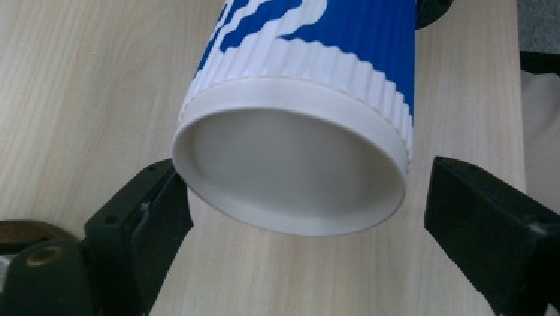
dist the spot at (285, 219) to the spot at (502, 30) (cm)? Looks like 21.3 cm.
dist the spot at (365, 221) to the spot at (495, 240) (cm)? Looks like 2.9 cm.
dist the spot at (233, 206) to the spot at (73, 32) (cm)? Looks like 20.5 cm.
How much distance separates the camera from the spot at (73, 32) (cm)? Roughly 21.9 cm.
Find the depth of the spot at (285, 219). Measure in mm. I'd estimate 96 mm.
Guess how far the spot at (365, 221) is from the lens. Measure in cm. The spot at (365, 221) sits about 8.6 cm away.
